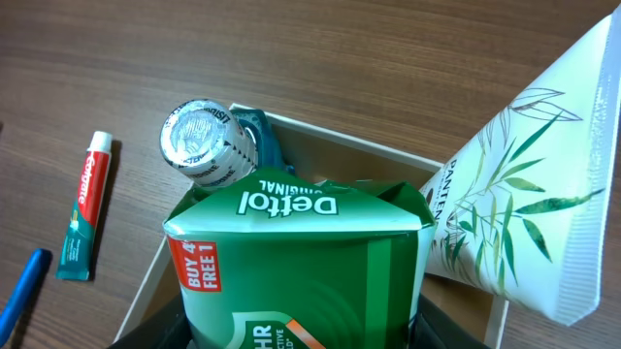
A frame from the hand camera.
Prompt: The blue toothbrush handle at <37, 266> is how far from the camera (mm)? Digits only.
Response: 292

Prompt: The Colgate toothpaste tube at <74, 265> length (mm)? Digits only.
Response: 144

Prompt: Tell me how wide the Colgate toothpaste tube at <74, 265> is. (Unit: mm) Digits only.
Response: 23

